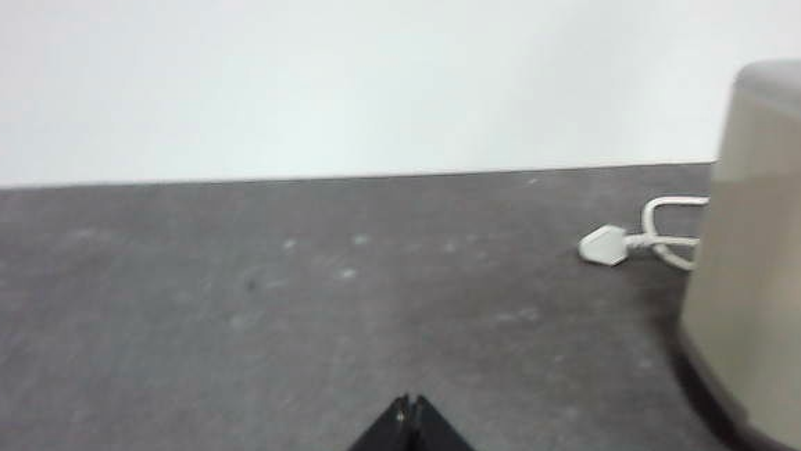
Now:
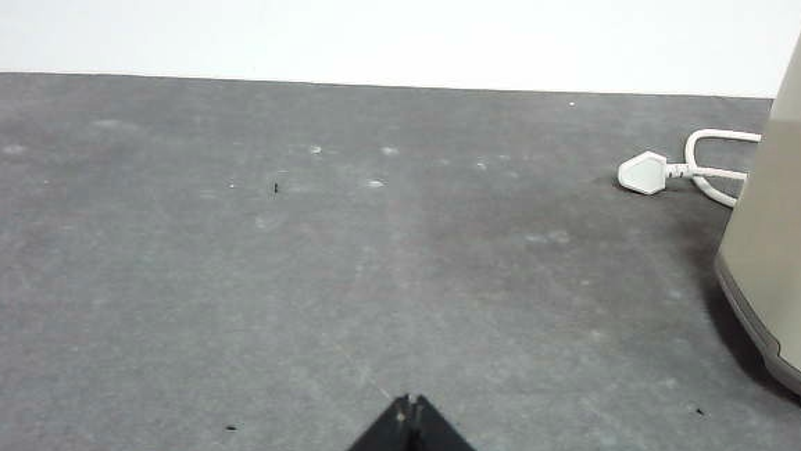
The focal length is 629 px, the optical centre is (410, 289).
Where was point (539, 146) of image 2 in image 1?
[504, 225]
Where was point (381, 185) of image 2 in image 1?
[353, 275]
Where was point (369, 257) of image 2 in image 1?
[346, 348]
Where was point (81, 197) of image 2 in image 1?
[58, 309]
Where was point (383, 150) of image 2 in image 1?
[355, 240]
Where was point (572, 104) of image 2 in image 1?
[533, 182]
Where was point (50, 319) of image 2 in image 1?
[29, 439]
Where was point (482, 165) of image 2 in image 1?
[451, 248]
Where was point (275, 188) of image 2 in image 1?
[251, 285]
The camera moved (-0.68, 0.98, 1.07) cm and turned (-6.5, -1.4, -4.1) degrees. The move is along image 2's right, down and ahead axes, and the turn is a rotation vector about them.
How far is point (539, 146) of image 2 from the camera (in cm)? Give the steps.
Same point in image 1: (504, 225)
Lens distortion: small
Corrected for the turn = (504, 225) rotated by (6.5, 1.4, 4.1) degrees = (529, 159)
Parallax in y = 159 - 146 = 13 px
Pixels from centre = 159 - 289 = -130 px
Depth = (focal length * move down - pixels from centre * move ahead) / parallax = (629 * 0.98 - (-130) * 1.07) / 13 = (616.42 - (-139.1)) / 13 = 755.52 / 13 = 58.1 cm
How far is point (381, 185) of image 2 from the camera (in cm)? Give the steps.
Same point in image 1: (353, 275)
Lens distortion: small
Corrected for the turn = (353, 275) rotated by (6.5, 1.4, 4.1) degrees = (372, 200)
Parallax in y = 200 - 185 = 15 px
Pixels from centre = 200 - 289 = -89 px
Depth = (focal length * move down - pixels from centre * move ahead) / parallax = (629 * 0.98 - (-89) * 1.07) / 15 = (616.42 - (-95.23)) / 15 = 711.65 / 15 = 47.4 cm
